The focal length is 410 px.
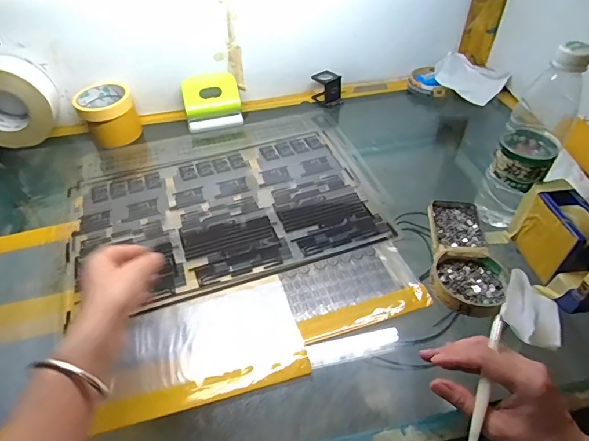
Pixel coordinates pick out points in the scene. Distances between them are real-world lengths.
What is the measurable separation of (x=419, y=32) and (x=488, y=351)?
2.398 feet

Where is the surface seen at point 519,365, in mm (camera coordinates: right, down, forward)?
(188, 122, 354)

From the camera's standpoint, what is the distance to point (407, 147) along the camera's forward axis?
1.032m

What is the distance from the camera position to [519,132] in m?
0.527

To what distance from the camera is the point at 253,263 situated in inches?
20.26

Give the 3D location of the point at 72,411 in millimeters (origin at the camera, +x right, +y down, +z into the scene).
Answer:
(-160, 137, 288)

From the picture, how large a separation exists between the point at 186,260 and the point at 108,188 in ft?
0.683

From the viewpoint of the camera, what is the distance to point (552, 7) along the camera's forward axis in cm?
69.5

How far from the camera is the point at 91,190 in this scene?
2.049 ft

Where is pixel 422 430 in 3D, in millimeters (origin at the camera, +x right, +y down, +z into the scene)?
(117, 193, 383)

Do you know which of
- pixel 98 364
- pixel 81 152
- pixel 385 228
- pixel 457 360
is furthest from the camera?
pixel 81 152

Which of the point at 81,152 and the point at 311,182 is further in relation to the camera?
the point at 81,152

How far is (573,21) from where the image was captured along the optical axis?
0.658 m

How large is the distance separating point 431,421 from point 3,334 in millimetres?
460

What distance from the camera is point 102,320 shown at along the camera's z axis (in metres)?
0.322

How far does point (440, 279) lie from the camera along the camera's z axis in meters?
0.491

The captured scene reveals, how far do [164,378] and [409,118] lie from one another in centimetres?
83.2

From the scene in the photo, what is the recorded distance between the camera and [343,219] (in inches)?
22.45

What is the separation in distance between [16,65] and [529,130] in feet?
2.563

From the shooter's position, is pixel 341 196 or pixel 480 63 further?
pixel 480 63

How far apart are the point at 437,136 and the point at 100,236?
812 millimetres

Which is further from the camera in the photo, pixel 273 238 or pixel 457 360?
pixel 273 238

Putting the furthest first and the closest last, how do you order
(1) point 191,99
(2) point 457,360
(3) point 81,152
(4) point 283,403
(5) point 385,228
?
1. (3) point 81,152
2. (1) point 191,99
3. (5) point 385,228
4. (4) point 283,403
5. (2) point 457,360
